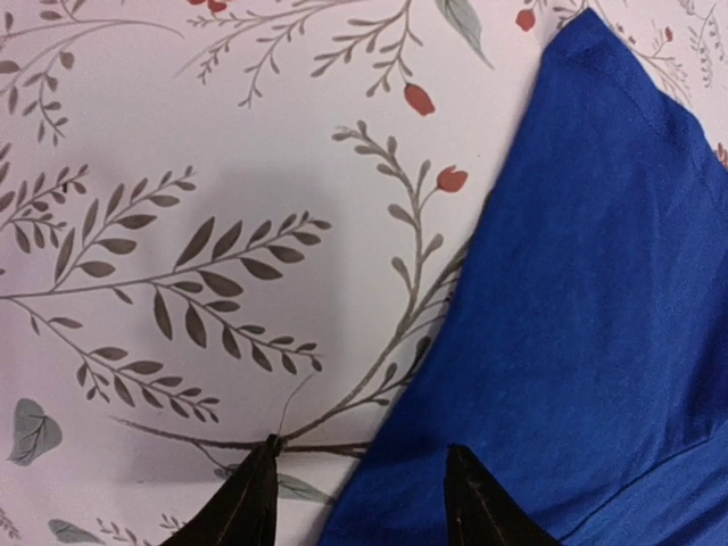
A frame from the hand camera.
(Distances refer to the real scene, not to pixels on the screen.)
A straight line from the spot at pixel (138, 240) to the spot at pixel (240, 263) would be 2.8 centimeters long.
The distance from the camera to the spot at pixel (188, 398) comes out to 9.1 centimeters.
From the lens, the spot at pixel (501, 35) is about 9.9 centimeters away.
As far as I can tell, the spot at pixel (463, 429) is 10.3 centimeters from the camera.
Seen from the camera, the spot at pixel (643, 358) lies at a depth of 11.3 centimeters.
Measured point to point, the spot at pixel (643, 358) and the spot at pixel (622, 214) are 5.3 centimeters apart.
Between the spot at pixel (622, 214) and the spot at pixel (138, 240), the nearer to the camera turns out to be the spot at pixel (138, 240).
